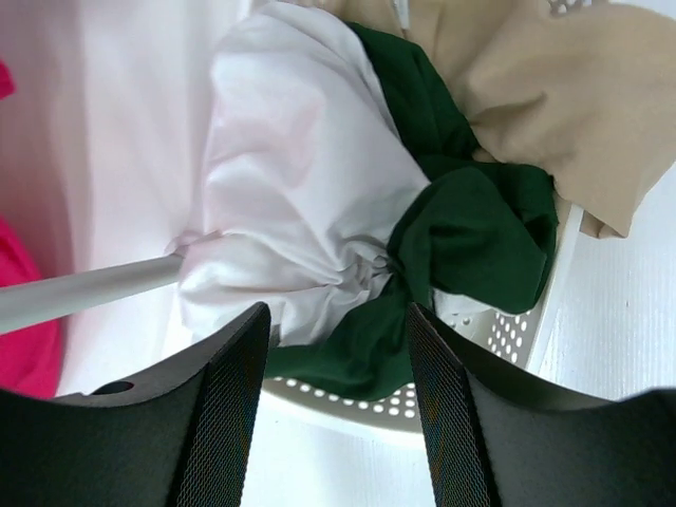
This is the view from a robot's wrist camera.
[request] Left or right: which way does the white garment at 296,201 travel to reach the beige garment at 560,96 in this shot?
[reply] Right
[request] Relative to the gripper, is the green t-shirt at 474,222 on the right or the left in this photo?
[reply] Right
[request] With the beige garment at 560,96 as the fixed target, is the white garment at 296,201 moved down or up in the image?
[reply] Up
[request] Moving the green t-shirt at 474,222 toward the beige garment at 560,96: up or down, as seen in the picture?
[reply] Up
